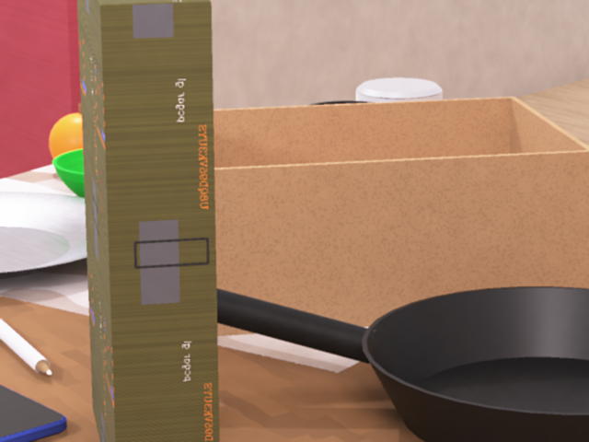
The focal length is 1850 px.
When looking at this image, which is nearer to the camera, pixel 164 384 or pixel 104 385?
pixel 164 384

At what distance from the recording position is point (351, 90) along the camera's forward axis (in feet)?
17.934

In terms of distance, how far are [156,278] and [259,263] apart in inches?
13.03

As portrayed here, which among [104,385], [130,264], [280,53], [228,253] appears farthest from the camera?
[280,53]

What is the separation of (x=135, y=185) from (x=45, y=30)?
1.669 meters

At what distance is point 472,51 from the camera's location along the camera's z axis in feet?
19.327

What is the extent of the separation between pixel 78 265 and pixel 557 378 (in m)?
0.439

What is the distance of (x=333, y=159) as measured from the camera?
1.483 metres

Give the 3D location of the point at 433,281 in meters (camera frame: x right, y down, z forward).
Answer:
(0.098, 0.043, 1.314)

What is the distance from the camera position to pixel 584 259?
1330 millimetres

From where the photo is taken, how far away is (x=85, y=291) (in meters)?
1.400

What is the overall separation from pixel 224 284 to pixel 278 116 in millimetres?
222

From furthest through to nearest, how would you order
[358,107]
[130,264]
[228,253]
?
[358,107], [228,253], [130,264]

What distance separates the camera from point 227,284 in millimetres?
1288

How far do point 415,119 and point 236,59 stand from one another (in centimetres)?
361.3

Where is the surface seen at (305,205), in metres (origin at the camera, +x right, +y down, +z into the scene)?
(0.007, -0.011, 1.283)

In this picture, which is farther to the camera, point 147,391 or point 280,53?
point 280,53

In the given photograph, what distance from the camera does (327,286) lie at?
1.301m

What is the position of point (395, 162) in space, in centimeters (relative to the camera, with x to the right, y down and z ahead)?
(7.0, -4.1, 128.6)

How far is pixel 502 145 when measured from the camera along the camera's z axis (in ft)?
4.936

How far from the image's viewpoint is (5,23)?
2685 mm

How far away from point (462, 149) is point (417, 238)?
0.702 feet
